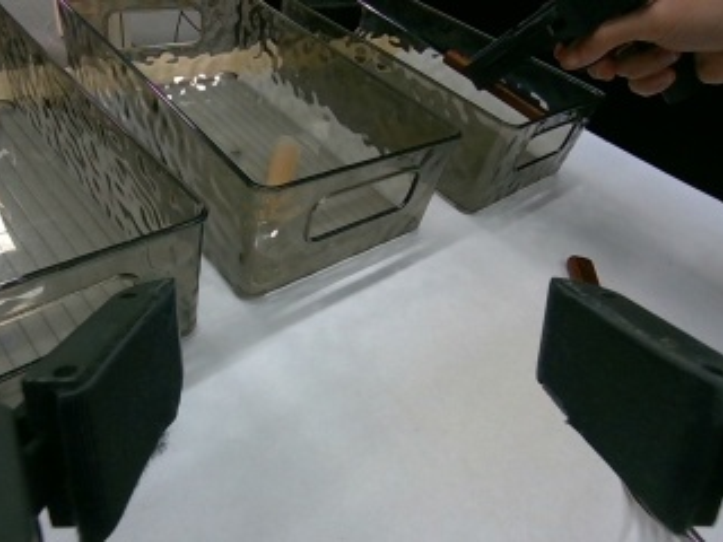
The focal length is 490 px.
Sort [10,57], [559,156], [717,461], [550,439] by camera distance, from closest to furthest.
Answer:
[717,461], [550,439], [10,57], [559,156]

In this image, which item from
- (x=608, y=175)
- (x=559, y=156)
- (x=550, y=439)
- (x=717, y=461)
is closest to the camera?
(x=717, y=461)

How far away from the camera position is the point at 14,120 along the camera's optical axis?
0.326 meters

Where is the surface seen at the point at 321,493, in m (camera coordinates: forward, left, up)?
(0.204, 0.017, -0.093)

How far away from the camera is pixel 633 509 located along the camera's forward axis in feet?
0.780

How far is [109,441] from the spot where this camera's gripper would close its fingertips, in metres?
0.062

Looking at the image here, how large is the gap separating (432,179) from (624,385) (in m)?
0.249

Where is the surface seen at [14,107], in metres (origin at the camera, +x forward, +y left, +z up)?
(0.335, 0.252, 0.119)

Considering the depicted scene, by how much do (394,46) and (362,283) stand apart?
0.365 m

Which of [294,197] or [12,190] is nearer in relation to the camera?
[294,197]

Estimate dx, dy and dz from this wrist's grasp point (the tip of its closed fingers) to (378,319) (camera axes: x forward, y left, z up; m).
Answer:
(0.170, -0.009, -0.020)

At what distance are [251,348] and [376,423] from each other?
0.072 m

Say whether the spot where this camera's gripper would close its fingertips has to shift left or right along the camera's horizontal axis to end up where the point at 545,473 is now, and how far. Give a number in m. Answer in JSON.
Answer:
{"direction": "right", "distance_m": 0.086}

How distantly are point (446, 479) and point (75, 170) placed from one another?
0.275 metres

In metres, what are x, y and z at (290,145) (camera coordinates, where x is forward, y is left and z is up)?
(0.361, 0.054, 0.093)

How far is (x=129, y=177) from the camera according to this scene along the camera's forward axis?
0.775ft

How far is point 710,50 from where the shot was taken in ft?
1.087

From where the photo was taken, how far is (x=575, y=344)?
0.088 metres

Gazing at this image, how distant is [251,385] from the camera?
23.1 centimetres

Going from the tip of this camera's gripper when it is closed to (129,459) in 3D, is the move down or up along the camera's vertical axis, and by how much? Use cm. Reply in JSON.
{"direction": "down", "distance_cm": 2.1}

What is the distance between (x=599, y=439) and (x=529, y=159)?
0.344 m

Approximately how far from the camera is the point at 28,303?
0.154m

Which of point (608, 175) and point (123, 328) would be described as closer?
point (123, 328)

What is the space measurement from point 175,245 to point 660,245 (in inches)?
15.56

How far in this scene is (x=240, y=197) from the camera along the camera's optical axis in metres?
0.225

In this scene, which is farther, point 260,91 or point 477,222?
point 260,91

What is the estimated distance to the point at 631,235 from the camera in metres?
0.421
